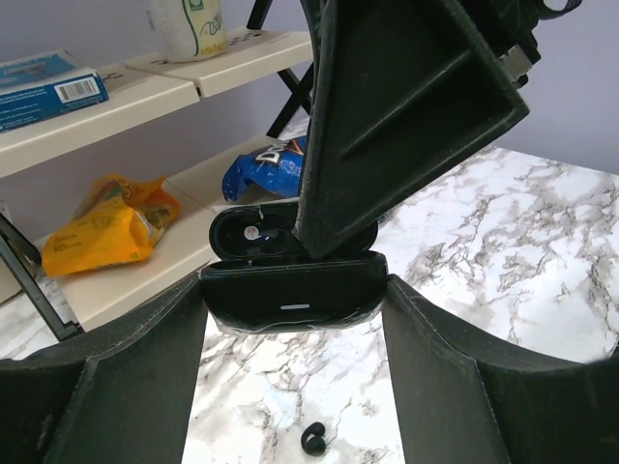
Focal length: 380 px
Q: Calculate the distance from point 25,129 to point 387,286. Use cm.
A: Somewhere around 40.9 centimeters.
Q: From the camera's viewpoint, is point 537,342 closer in than point 260,302? (yes/no)
A: No
Q: how far is it point 537,342 to point 170,43
Use cm.
A: It comes to 58.3 centimeters.
Q: Which is the far one, point 509,358 or point 25,129?
A: Point 25,129 is more distant.
Q: Point 509,358 from point 260,302, distance in cm?
A: Roughly 8.0 centimeters in a straight line.
Q: distance camera point 116,215
Use cm.
A: The camera is 46.9 centimeters from point 116,215.
Q: What is the depth value of point 387,286 in cm?
A: 13.5 centimeters, roughly.
